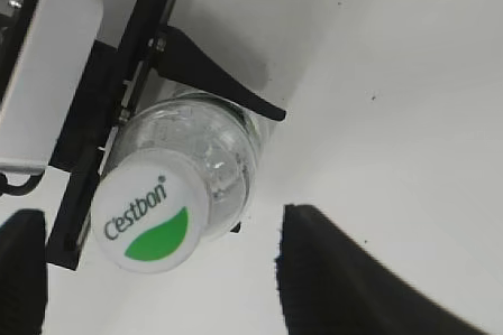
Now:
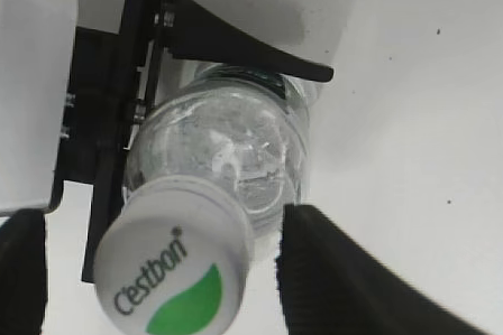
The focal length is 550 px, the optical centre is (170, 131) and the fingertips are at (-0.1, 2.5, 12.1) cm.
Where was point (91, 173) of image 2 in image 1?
[73, 160]
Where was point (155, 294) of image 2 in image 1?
[137, 225]
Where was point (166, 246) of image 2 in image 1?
[152, 189]
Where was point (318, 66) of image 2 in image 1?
[275, 107]
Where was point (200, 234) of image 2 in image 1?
[178, 184]
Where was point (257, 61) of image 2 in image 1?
[228, 93]
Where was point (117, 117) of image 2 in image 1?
[106, 115]
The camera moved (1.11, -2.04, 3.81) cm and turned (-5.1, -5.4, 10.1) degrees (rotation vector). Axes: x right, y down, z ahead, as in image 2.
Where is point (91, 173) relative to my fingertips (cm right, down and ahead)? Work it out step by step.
Match in image 1: (73, 160)
Lens distortion: small
Without the rotation = (73, 160) rotated by (5.1, 5.4, -10.1) degrees = (128, 123)
Parallax in y = 123 − 173 = -50 px
Pixels from centre = 123 − 131 = -8 px
Depth = (focal length × move down − pixels from centre × move ahead) ÷ parallax = (550 × (-2.04) − (-8) × 3.81) ÷ (-50) = (-1122 − (-30.48)) ÷ (-50) = -1091.52 ÷ (-50) = 21.8 cm
Right of the camera = (x − centre x) × depth ÷ focal length = (91 − 170) × 21.8 ÷ 550 = -3.1 cm
Down from the camera = (y − centre y) × depth ÷ focal length = (173 − 131) × 21.8 ÷ 550 = 1.7 cm
From the fingertips = (right, down, depth) − fingertips = (-3.1, 1.7, 21.8) − (-0.1, 2.5, 12.1) = (-3.0, -0.8, 9.7) cm
Between the fingers? no
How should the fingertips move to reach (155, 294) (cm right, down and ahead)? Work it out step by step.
Match in image 1: (137, 225)
Lens distortion: small
Without the rotation = (137, 225) rotated by (5.1, 5.4, -10.1) degrees = (201, 175)
Parallax in y = 175 − 294 = -119 px
Pixels from centre = 175 − 131 = 44 px
Depth = (focal length × move down − pixels from centre × move ahead) ÷ parallax = (550 × (-2.04) − 44 × 3.81) ÷ (-119) = (-1122 − 167.64) ÷ (-119) = -1289.64 ÷ (-119) = 10.8 cm
Right of the camera = (x − centre x) × depth ÷ focal length = (155 − 170) × 10.8 ÷ 550 = -0.3 cm
Down from the camera = (y − centre y) × depth ÷ focal length = (294 − 131) × 10.8 ÷ 550 = 3.2 cm
From the fingertips = (right, down, depth) − fingertips = (-0.3, 3.2, 10.8) − (-0.1, 2.5, 12.1) = (-0.2, 0.7, -1.3) cm
Between the fingers? yes
